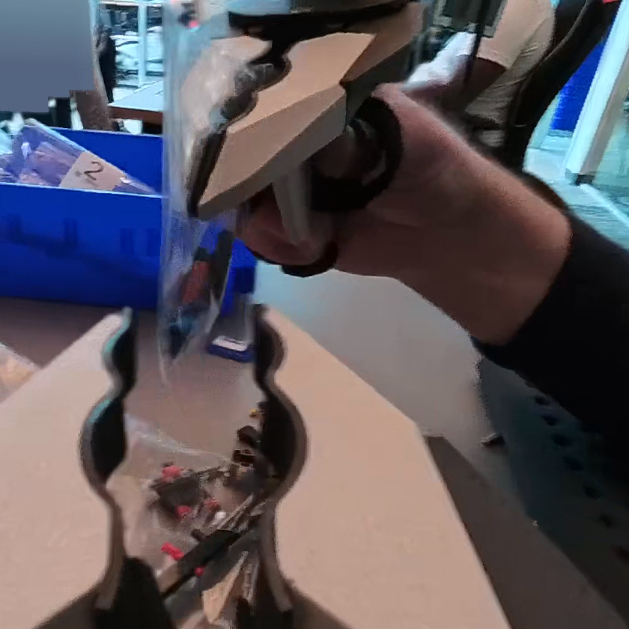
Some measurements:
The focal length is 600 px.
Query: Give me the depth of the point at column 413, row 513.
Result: 8.2 cm
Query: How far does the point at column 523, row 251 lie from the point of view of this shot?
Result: 32.9 cm
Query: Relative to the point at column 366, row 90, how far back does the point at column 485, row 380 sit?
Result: 24.3 cm
